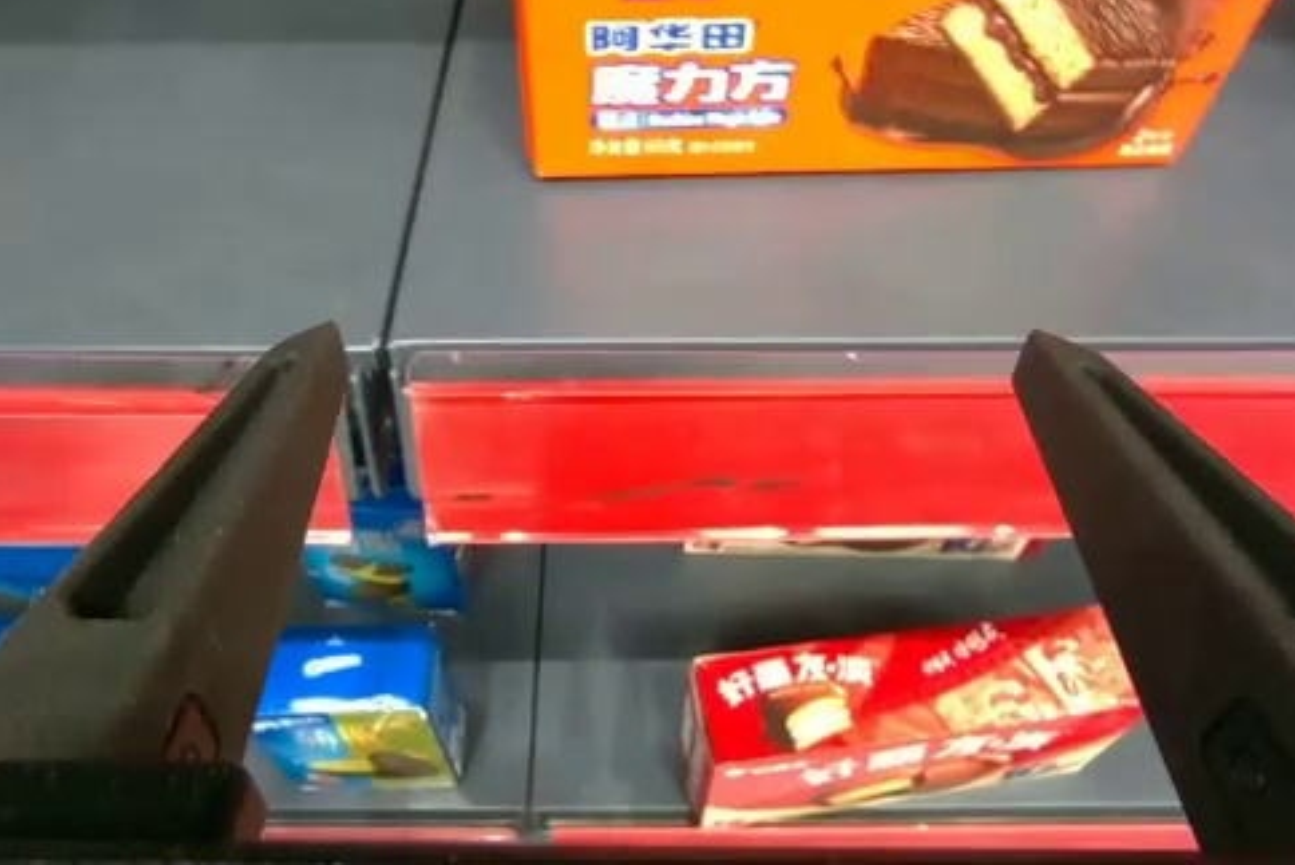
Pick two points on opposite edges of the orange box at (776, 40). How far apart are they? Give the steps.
Actual span ≈ 17.2 cm
Opposite edges: (517, 40), (1248, 40)
Span in pixels = 1248 − 517 = 731 px
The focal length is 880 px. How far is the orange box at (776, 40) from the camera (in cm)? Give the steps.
Depth = focal length × actual span / span in pixels = 880 × 17.2 / 731 = 20.7 cm
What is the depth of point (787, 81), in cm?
21.0
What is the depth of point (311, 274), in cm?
21.3
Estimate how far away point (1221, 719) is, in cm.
8.1
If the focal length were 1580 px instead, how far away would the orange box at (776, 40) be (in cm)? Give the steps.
Depth = focal length × actual span / span in pixels = 1580 × 17.2 / 731 = 37.2 cm
